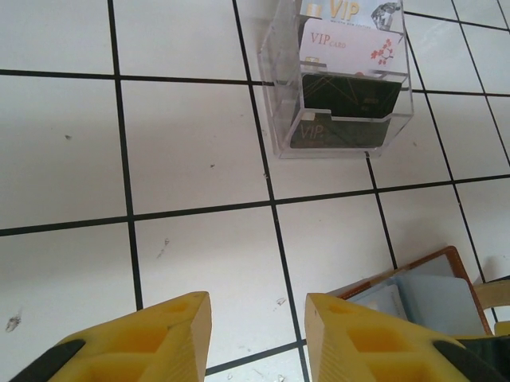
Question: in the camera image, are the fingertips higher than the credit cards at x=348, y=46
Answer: no

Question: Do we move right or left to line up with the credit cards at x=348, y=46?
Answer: right

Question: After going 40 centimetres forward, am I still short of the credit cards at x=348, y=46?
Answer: no

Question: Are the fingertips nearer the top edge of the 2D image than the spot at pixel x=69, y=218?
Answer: no

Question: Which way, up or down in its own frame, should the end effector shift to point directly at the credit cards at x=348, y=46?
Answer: up

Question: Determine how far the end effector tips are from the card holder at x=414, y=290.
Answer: 21 centimetres

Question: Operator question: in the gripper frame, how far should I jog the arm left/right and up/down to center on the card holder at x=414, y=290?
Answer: 13 centimetres to the right; 11 centimetres down

